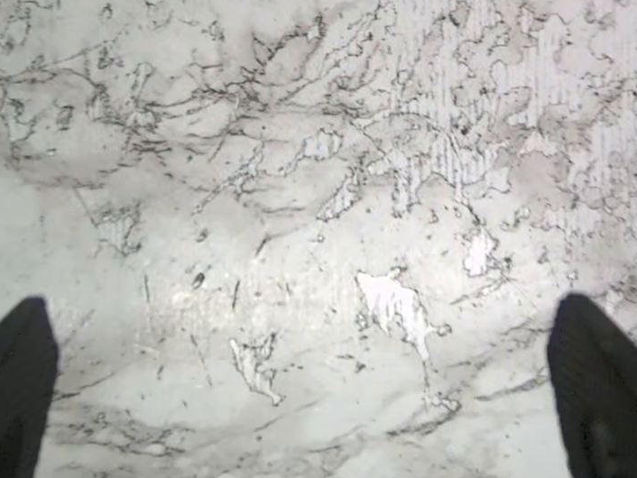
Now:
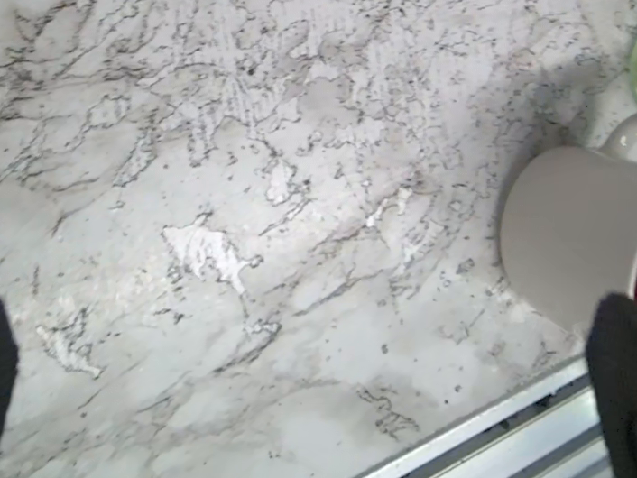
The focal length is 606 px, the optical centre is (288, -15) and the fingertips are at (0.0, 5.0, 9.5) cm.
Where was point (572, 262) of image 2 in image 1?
out of view
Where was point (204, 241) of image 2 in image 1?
[395, 295]
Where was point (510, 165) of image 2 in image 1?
out of view
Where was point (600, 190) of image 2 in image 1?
out of view
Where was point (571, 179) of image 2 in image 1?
out of view
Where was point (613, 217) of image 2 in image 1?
out of view
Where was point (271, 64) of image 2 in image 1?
[485, 127]
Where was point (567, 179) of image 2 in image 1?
out of view
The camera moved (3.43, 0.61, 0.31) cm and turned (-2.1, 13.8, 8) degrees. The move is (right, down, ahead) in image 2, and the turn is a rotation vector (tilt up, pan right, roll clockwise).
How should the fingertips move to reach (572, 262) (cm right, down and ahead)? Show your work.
In image 1: out of view, so can't triangulate
Depth by eye ~ 26.7 cm
Right of the camera ~ 12.5 cm
Down from the camera ~ 11.4 cm
From the fingertips = (right, down, depth) - fingertips = (12.5, 11.4, 26.7) - (0.0, 5.0, 9.5) = (12.5, 6.4, 17.2) cm
If I closed now, would that point be between the fingertips? no
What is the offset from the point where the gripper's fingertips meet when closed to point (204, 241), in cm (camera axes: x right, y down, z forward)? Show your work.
In image 1: (395, 295)
Lens distortion: small
Without the rotation = (395, 295) rotated by (2.1, -13.8, -8) degrees = (287, 254)
Shift in x = 287 - 204 = 83 px
Pixels from centre = 287 - 288 = -1 px
Depth = (focal length * move right - pixels from centre * move ahead) / shift = (606 * 3.43 - (-1) * 0.31) / 83 = (2078.58 - (-0.31)) / 83 = 2078.89 / 83 = 25.0 cm
Right of the camera ~ -3.5 cm
Down from the camera ~ 9.9 cm
From the fingertips = (right, down, depth) - fingertips = (-3.5, 9.9, 25.0) - (0.0, 5.0, 9.5) = (-3.5, 4.9, 15.5) cm
If I closed now, would that point be between the fingertips? no
